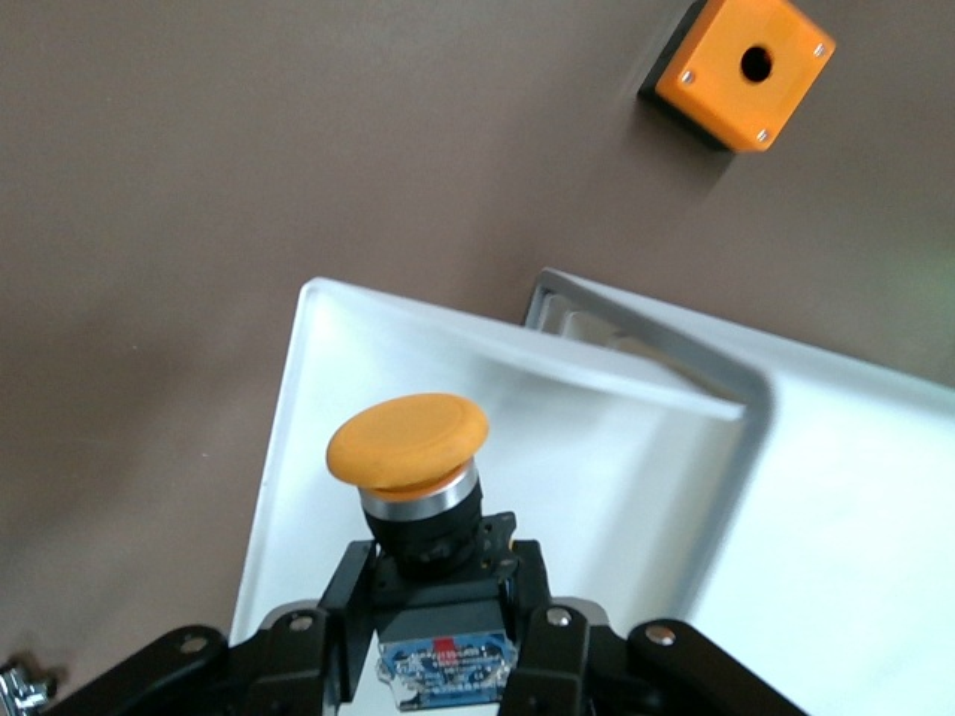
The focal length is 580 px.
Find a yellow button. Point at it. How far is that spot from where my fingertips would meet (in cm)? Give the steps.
Where the fingertips would meet: at (443, 570), depth ≈ 16.4 cm
Yellow button: at (409, 443), depth ≈ 13.4 cm
Ahead = object depth - fingertip depth = 13.4 - 16.4 = -3.0 cm
Right of the fingertips ≈ -0.6 cm
Down from the fingertips ≈ -4.0 cm
Distance = √(ahead² + right² + down²) = √((-3.0)² + (-0.6)² + (-4.0)²) = 5.0 cm
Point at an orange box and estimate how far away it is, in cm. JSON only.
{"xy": [748, 60], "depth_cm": 35.4}
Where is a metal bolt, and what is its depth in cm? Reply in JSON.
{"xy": [661, 634], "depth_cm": 10.7}
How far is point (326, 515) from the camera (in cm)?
22.0
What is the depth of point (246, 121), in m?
0.379
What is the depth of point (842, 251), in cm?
46.4
